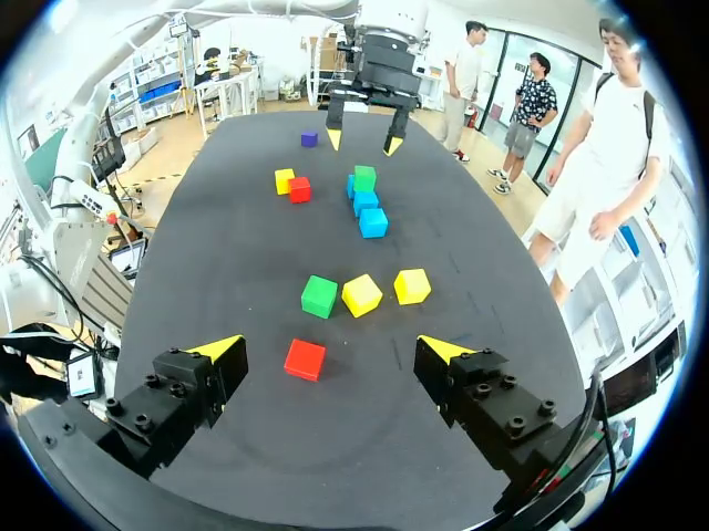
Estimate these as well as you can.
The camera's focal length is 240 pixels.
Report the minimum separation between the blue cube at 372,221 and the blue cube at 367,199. around 1.5 cm
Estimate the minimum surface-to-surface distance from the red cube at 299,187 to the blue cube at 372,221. around 8.8 cm
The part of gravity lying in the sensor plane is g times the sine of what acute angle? around 37°
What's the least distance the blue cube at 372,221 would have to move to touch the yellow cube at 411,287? around 7.6 cm
